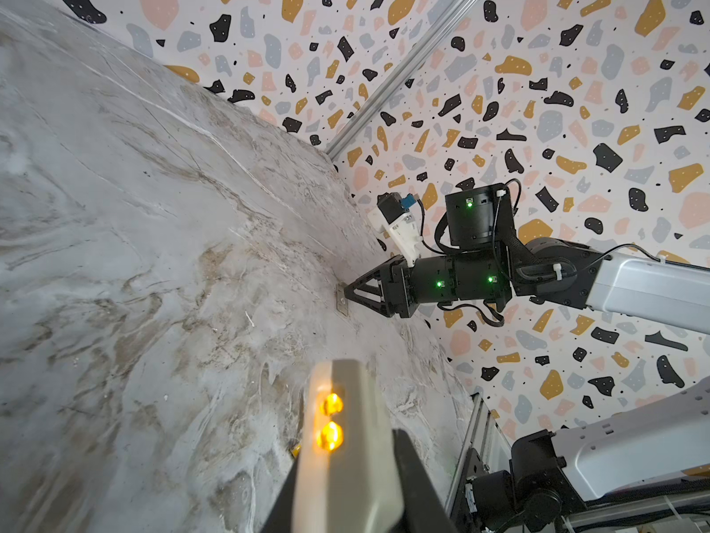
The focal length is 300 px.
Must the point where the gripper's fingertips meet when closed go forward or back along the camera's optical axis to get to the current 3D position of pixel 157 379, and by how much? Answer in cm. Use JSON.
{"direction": "forward", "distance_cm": 12.8}

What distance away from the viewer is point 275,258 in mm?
408

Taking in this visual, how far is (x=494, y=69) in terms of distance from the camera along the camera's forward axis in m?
0.71

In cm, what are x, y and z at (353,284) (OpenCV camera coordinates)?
(-0.3, 2.5, 42.6)

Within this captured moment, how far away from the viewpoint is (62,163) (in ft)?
0.85

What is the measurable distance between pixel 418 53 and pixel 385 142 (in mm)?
199

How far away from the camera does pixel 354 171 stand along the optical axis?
869 millimetres

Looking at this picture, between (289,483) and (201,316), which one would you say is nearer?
(289,483)

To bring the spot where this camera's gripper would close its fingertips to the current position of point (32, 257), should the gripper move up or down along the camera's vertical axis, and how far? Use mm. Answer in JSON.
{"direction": "up", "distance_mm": 61}

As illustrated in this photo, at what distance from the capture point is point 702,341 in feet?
1.86

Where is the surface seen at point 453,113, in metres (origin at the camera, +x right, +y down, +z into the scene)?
(0.239, -0.345, 0.749)

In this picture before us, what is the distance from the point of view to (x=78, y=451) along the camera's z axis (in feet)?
0.55

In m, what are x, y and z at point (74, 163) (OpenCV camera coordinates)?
(-0.247, -0.084, 0.266)

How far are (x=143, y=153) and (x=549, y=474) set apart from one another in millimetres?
596

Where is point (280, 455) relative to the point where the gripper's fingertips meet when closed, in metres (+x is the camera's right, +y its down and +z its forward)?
(-0.065, 0.102, 0.168)

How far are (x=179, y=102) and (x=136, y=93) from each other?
66mm

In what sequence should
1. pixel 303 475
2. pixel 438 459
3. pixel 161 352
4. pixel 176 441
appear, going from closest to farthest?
1. pixel 303 475
2. pixel 176 441
3. pixel 161 352
4. pixel 438 459

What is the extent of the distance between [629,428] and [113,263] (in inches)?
21.96

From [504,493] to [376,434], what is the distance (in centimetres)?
47.0

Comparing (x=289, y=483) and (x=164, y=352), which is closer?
(x=289, y=483)

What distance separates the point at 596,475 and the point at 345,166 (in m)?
0.80

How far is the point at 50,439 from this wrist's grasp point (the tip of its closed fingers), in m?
0.19

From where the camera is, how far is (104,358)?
0.20 meters

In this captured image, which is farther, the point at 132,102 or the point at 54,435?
the point at 132,102

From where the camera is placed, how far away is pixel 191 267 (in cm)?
29.8

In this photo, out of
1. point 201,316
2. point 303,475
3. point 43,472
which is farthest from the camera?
point 201,316

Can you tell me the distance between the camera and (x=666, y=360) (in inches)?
23.20
